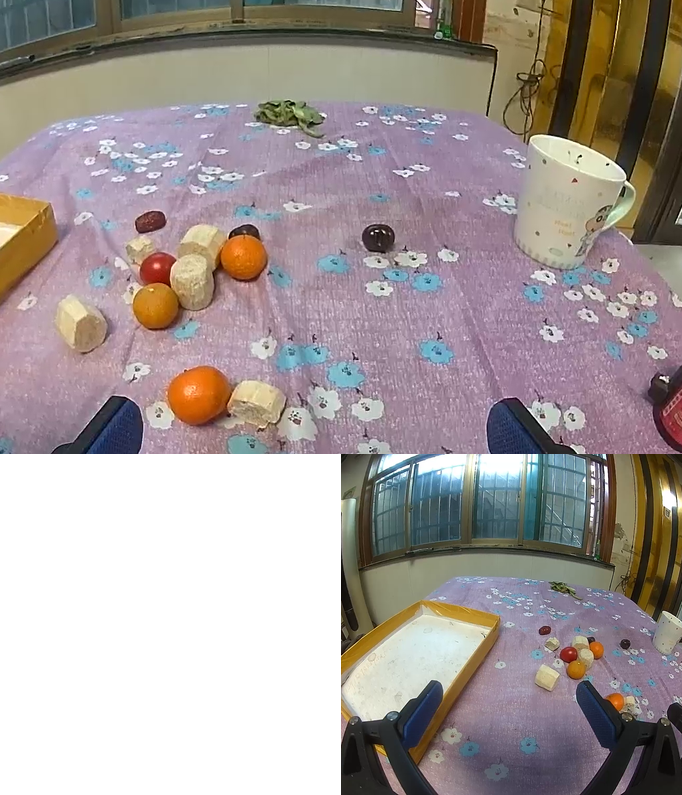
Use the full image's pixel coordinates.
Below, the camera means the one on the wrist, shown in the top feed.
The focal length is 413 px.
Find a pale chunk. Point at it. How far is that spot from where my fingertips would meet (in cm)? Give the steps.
Where the fingertips would meet: pixel (315, 393), depth ≈ 12.9 cm
Pale chunk: pixel (257, 403), depth ≈ 20.2 cm
Ahead = object depth - fingertip depth = 20.2 - 12.9 = 7.3 cm
Right of the fingertips ≈ -2.9 cm
Down from the fingertips ≈ 2.6 cm
Straight-line distance = sqrt(ahead^2 + right^2 + down^2) = sqrt(7.3^2 + (-2.9)^2 + 2.6^2) = 8.3 cm
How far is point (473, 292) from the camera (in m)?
0.308
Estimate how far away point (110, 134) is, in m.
0.566
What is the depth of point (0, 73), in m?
1.052
